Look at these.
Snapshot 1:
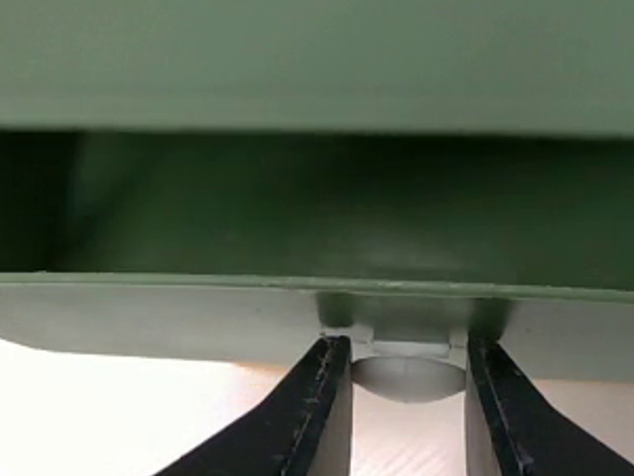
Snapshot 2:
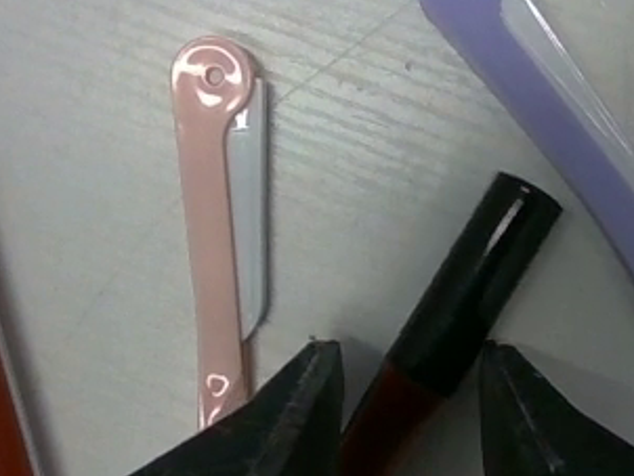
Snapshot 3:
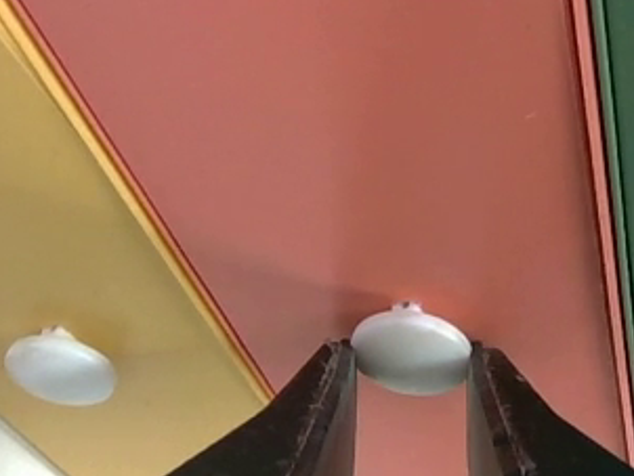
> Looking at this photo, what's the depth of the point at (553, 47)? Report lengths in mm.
about 94 millimetres
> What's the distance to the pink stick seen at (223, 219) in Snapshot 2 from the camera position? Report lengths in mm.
about 154 millimetres
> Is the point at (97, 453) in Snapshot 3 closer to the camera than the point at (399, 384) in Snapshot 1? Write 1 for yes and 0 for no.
0
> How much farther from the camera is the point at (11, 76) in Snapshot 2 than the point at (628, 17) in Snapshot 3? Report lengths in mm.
69 millimetres
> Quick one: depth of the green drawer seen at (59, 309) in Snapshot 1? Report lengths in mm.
about 142 millimetres
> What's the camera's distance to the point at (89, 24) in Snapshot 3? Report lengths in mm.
about 107 millimetres
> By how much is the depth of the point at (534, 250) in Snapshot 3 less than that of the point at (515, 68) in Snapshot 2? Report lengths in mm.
21 millimetres
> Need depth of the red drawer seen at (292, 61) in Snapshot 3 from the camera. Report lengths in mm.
about 104 millimetres
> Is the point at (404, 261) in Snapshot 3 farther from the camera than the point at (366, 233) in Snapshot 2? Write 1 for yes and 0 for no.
0
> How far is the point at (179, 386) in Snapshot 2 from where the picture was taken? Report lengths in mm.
about 158 millimetres
